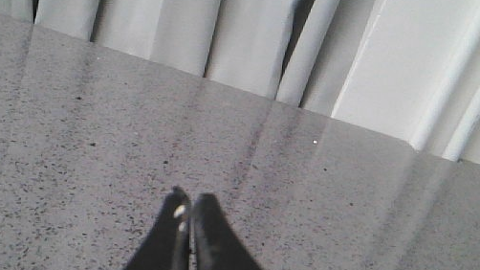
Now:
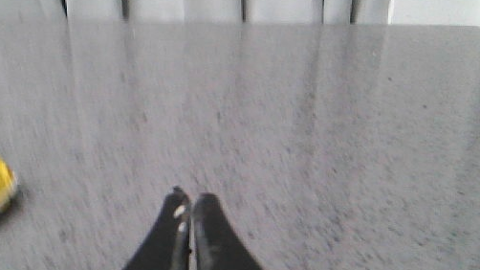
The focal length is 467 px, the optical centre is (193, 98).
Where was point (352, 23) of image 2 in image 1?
[300, 108]
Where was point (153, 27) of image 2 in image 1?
[117, 58]
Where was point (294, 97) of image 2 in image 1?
[237, 162]
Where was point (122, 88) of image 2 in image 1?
[76, 109]
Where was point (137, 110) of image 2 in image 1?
[86, 134]
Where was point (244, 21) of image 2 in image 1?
[204, 78]
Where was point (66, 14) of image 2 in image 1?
[33, 20]
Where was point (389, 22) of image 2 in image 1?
[333, 116]
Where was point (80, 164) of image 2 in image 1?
[18, 173]
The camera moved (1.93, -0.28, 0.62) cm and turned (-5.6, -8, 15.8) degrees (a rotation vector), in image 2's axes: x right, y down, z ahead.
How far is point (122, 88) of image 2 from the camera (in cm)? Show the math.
Match in image 1: (76, 109)
Lens distortion: small
Corrected for the turn = (76, 109) rotated by (5.6, 8, -15.8) degrees = (144, 86)
Shift in x = 144 - 122 = 22 px
Pixels from centre = 144 - 193 = -49 px
Depth = (focal length * move right - pixels from centre * move ahead) / shift = (467 * 1.93 - (-49) * 0.62) / 22 = (901.31 - (-30.38)) / 22 = 931.69 / 22 = 42.3 cm
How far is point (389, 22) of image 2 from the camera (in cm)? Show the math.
Match in image 1: (333, 116)
Lens distortion: small
Corrected for the turn = (333, 116) rotated by (5.6, 8, -15.8) degrees = (401, 20)
Shift in x = 401 - 389 = 12 px
Pixels from centre = 401 - 193 = 208 px
Depth = (focal length * move right - pixels from centre * move ahead) / shift = (467 * 1.93 - 208 * 0.62) / 12 = (901.31 - 128.96) / 12 = 772.35 / 12 = 64.4 cm
